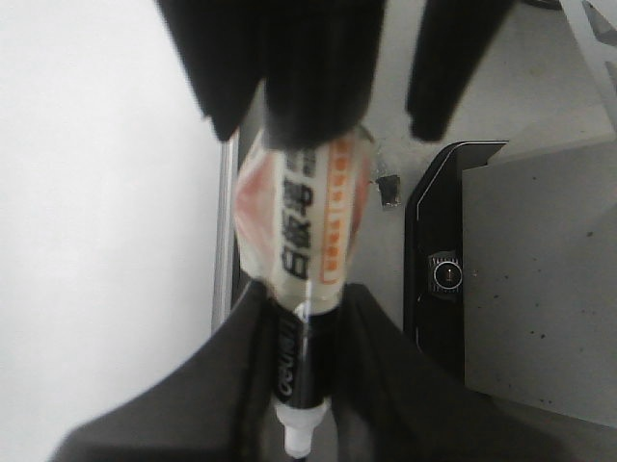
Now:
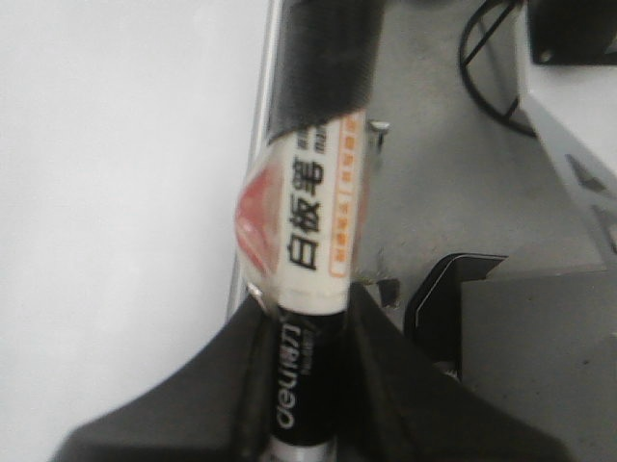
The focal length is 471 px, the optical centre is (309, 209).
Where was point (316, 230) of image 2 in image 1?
moved
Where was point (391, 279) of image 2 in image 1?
[391, 176]
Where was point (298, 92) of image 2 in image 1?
moved
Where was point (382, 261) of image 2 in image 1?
[381, 158]
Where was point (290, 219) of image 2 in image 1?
moved
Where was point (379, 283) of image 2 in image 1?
[378, 181]
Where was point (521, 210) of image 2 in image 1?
[524, 92]
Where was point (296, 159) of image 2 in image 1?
moved
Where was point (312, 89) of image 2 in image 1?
moved
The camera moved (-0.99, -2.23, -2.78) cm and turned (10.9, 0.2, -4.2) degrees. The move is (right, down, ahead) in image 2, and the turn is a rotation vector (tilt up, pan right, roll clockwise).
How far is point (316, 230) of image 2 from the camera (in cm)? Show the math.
Match in image 1: it moved, so can't triangulate
Depth ≈ 9.5 cm
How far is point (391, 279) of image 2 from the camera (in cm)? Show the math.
Match in image 1: (391, 176)
Lens distortion: small
Without the rotation = (391, 176) rotated by (-10.9, -0.2, 4.2) degrees = (389, 272)
Shift in y = 272 - 279 = -7 px, too small to triangulate
Depth ≈ 107.8 cm
